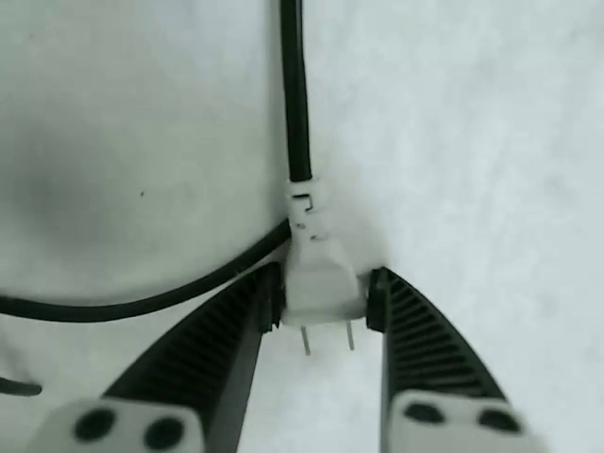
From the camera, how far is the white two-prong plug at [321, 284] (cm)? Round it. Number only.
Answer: 11
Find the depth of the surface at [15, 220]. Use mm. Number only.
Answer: 113
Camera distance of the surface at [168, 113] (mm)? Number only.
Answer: 102
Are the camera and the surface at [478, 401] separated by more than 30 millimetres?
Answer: yes
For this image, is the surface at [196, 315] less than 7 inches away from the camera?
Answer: yes
